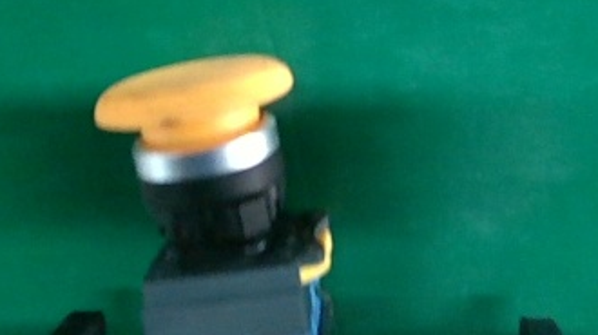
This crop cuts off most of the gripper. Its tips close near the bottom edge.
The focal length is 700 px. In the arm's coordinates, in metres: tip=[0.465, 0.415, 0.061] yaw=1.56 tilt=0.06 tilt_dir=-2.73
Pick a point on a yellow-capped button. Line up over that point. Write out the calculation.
Yellow-capped button: at (198, 104)
Where the gripper would land: (319, 333)
Gap right in the image ≈ -0.019 m
Gap up in the image ≈ 0.057 m
Image right, in the arm's axes = (cos(yaw), sin(yaw)) = (cos(1.56), sin(1.56)) = (0.011, 1.000)
Image up, in the arm's axes = (-sin(yaw), cos(yaw)) = (-1.000, 0.011)
Move = gap right · image right + gap up · image up = -0.019 · (0.011, 1.000) + 0.057 · (-1.000, 0.011) = (-0.057, -0.018) m
New position = tip + move = (0.465, 0.415) + (-0.057, -0.018) = (0.408, 0.397) m
Length of the move = √((-0.057)² + (-0.018)²) = 0.060 m
Lined up before moving (within 0.02 m)? 0.060 ≥ 0.02, so no
